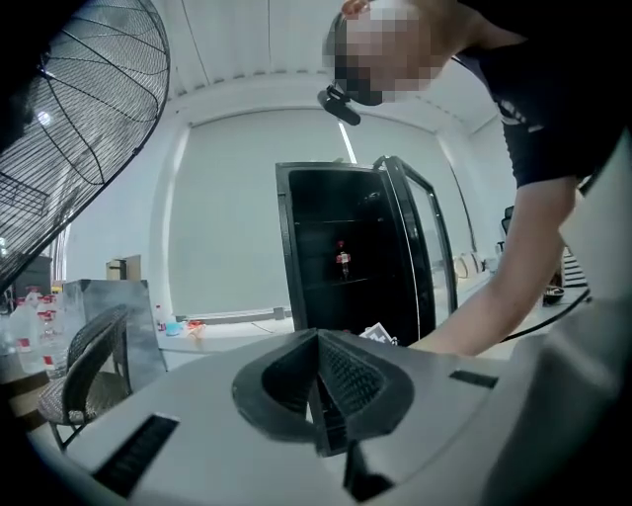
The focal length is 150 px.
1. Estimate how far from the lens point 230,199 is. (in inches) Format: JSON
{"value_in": 46}
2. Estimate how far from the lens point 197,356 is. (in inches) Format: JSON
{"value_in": 30}
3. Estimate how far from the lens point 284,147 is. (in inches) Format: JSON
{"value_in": 52}
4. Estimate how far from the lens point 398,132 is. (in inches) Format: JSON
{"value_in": 61}
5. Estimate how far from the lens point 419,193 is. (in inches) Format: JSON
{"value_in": 21}
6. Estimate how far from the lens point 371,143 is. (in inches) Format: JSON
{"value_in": 57}
